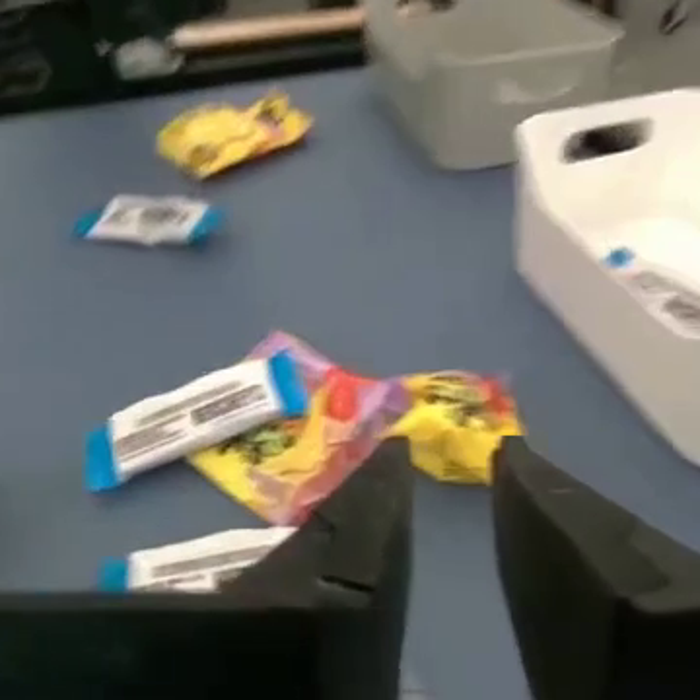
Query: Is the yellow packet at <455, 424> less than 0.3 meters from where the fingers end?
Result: yes
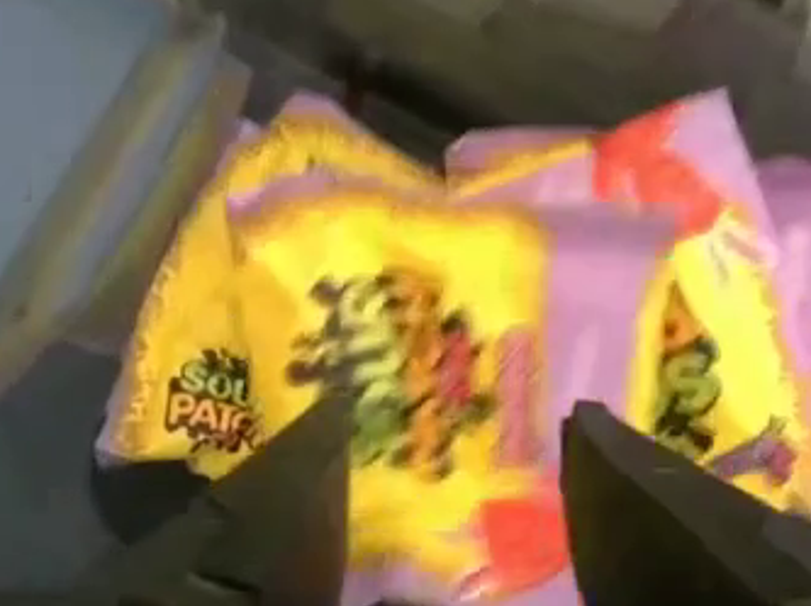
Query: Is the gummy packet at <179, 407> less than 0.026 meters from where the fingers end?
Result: no
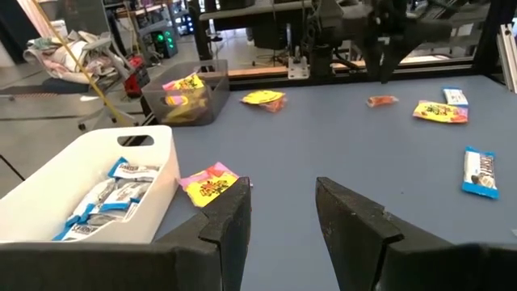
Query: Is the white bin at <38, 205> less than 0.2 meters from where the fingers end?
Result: no
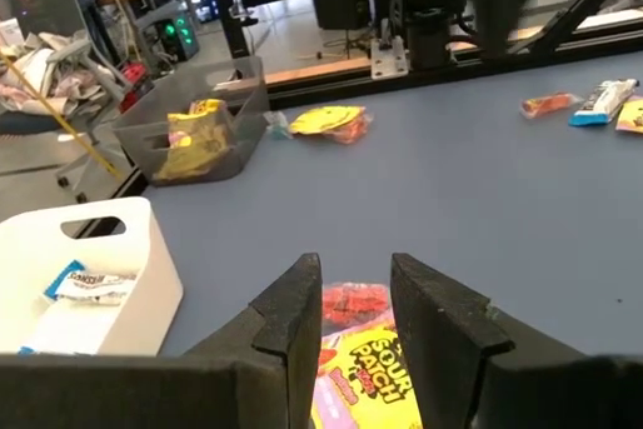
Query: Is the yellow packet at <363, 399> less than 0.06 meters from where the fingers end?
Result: no
